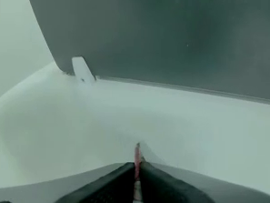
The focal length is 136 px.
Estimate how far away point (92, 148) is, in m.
0.15
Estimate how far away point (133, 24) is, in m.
0.17
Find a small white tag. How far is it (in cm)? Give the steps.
Location: (84, 69)
Edge pixels: (73, 57), (88, 83)
Span in pixels = √((88 − 73)² + (83 − 57)²) = 30 px
Physical span ≈ 5.9 cm
Distance = focal length × physical span ÷ span in pixels = 136 × 5.9 ÷ 30 = 26.7 cm
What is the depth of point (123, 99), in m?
0.22
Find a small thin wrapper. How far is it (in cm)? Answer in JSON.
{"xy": [137, 157], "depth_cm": 13.6}
